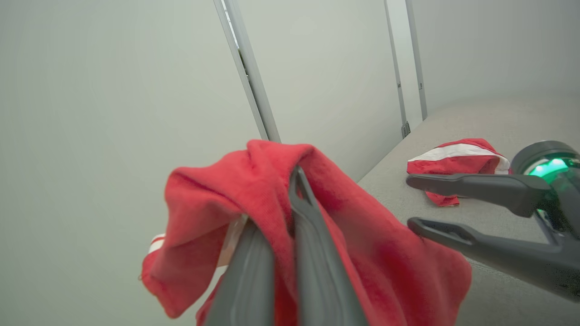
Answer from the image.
How far are point column 258, row 98 and point column 270, row 35 from each other? Use centimetres. Leave out the unit.
22.9
How far are point column 231, row 114 and point column 214, row 21 from each other? Use centimetres. Leave out the unit.
26.9
How far are point column 228, row 23 and point column 449, row 148 from each other? Use centimetres. Leave out the unit.
68.4
